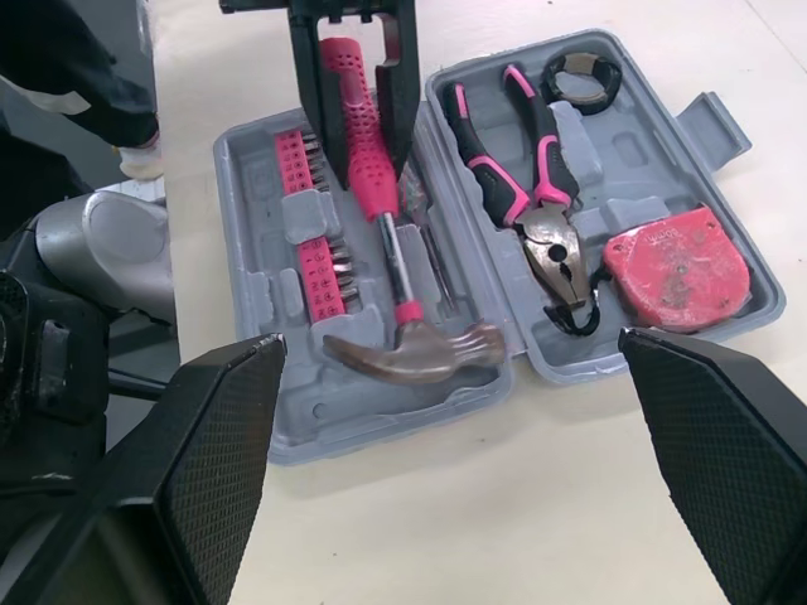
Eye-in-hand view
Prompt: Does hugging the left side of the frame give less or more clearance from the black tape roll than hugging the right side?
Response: more

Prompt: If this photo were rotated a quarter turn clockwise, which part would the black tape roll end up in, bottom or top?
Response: bottom

